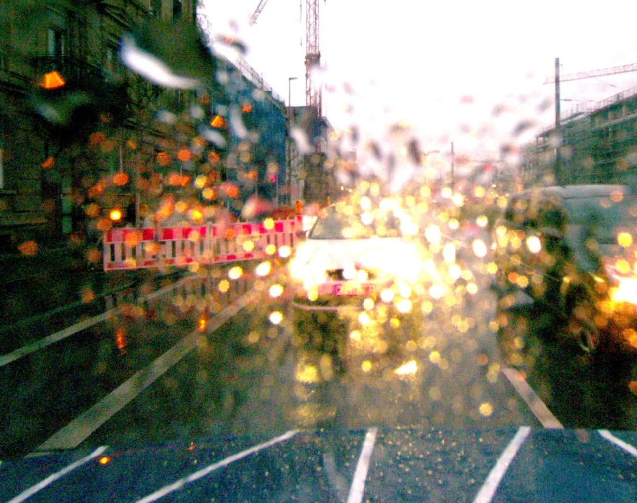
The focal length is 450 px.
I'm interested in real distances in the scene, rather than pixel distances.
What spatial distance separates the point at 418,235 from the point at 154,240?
683cm

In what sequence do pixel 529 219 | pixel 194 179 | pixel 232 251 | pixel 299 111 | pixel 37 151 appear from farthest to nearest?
pixel 299 111 → pixel 194 179 → pixel 37 151 → pixel 232 251 → pixel 529 219

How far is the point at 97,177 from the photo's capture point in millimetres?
15882

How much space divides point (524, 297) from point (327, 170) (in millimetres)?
30649

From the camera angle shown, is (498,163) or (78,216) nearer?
(78,216)

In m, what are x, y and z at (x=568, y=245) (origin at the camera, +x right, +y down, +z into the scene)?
(3.26, -0.07, 5.48)

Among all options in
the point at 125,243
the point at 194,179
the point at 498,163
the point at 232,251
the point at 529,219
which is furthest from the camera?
the point at 498,163

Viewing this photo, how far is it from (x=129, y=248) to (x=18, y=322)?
131 inches

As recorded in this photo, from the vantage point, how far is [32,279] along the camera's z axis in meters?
10.0

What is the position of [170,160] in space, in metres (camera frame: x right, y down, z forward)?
(-6.49, -4.24, 21.19)

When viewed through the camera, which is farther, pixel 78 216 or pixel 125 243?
pixel 78 216

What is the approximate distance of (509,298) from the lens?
6705mm

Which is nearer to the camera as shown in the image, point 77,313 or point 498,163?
point 77,313

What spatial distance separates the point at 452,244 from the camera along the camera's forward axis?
14.6 metres

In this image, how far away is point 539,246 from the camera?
4654mm

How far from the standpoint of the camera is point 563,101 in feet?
79.5

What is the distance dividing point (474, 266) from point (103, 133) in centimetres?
1278

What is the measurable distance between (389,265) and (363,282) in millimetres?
488

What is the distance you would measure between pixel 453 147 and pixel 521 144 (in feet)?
115

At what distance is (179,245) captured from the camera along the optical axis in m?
10.7

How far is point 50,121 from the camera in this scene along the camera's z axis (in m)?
13.6

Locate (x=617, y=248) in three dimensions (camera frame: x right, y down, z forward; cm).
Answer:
(373, -3, 517)

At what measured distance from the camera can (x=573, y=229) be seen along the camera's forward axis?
641 cm
